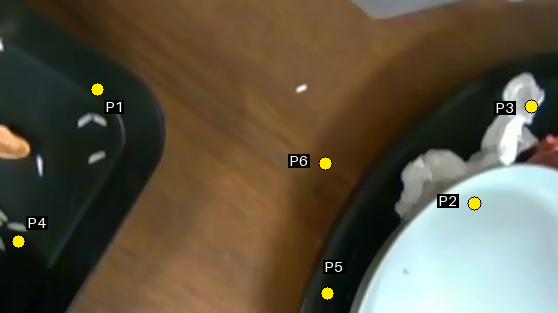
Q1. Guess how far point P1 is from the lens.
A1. Depth: 22.8 centimetres.

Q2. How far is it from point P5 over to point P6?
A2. About 6.2 centimetres apart.

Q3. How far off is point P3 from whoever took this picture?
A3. 26.9 centimetres or so.

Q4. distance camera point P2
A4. Estimated at 28.4 centimetres.

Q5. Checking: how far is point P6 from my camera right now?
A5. Roughly 27.1 centimetres from the viewpoint.

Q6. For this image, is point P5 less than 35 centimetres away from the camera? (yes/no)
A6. Yes.

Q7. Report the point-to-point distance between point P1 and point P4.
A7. Approximately 6.7 centimetres.

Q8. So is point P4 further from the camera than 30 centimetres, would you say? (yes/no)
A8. No.

